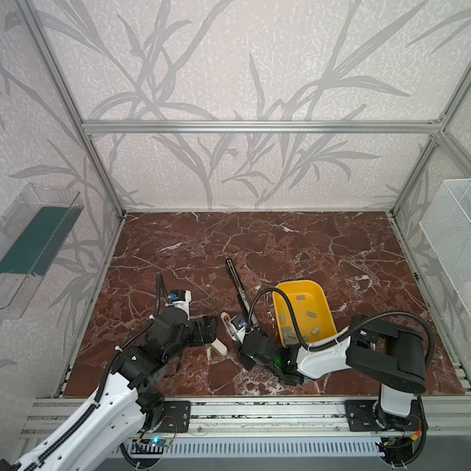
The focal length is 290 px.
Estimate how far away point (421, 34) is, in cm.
78.9
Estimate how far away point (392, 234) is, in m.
1.17
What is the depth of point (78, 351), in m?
0.87
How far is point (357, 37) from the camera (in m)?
0.79
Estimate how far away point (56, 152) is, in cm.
87.2
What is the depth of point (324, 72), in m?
0.86
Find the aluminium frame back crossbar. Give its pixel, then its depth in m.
(235, 126), 0.982 m
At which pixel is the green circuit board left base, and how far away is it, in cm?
(157, 442), 71.9 cm
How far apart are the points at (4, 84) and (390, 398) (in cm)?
111.7
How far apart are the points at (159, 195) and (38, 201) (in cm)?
48.0
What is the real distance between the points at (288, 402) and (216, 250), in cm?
55.9
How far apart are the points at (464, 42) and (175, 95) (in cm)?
83.7
